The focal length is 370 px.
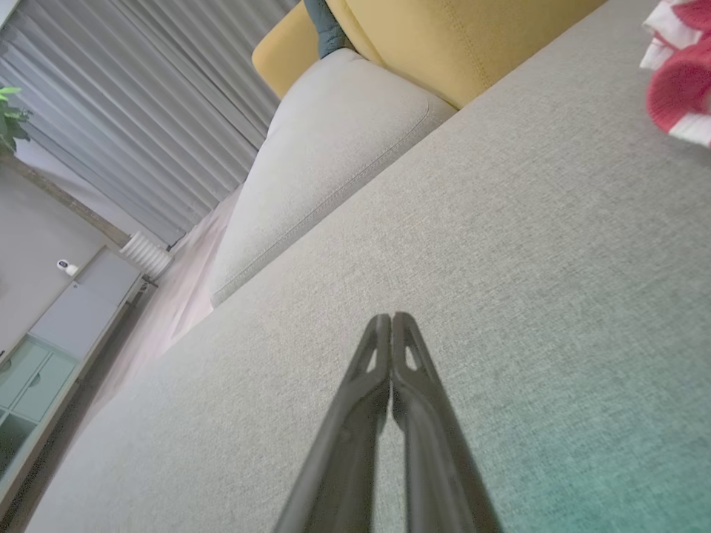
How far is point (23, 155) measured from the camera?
3.166m

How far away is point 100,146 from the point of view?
3.500 meters

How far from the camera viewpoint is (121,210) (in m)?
3.768

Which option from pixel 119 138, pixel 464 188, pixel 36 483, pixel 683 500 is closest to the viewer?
pixel 683 500

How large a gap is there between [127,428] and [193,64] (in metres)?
3.616

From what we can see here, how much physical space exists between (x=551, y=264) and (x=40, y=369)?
107.33 inches

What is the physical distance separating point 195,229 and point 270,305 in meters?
3.746

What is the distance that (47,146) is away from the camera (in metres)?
3.431

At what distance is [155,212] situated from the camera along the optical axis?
12.687ft

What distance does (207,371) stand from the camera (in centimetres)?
33.1

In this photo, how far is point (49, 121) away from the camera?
332.9cm

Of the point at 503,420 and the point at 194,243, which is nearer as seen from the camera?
the point at 503,420

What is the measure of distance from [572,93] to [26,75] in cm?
426.4

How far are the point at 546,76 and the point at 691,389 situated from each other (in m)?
0.268

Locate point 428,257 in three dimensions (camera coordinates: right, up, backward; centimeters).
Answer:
(4.4, 0.5, -21.7)

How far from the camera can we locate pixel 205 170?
3733 millimetres

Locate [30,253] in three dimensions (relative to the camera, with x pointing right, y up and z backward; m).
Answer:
(-2.328, 0.090, -2.760)

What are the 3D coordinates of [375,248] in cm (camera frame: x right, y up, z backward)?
(1.5, 1.3, -26.7)

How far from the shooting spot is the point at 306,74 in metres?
2.295

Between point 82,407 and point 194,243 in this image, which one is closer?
point 82,407

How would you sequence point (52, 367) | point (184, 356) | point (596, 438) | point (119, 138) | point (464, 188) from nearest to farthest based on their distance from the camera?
point (596, 438) < point (464, 188) < point (184, 356) < point (52, 367) < point (119, 138)

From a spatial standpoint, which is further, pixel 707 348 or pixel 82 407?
pixel 82 407

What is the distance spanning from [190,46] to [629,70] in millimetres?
3764
